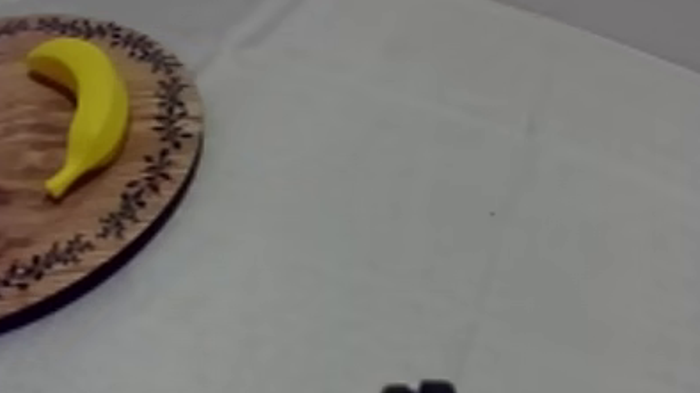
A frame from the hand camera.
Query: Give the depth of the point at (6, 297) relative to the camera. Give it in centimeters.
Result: Around 29.7 centimeters.
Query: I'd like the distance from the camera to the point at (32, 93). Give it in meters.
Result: Around 0.423 meters.
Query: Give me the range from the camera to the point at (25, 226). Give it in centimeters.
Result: Around 33.5 centimeters.
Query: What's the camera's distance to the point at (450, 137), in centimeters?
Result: Around 44.5 centimeters.
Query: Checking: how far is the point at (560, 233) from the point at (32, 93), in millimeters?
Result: Around 349 millimeters.
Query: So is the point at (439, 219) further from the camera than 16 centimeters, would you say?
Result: Yes.
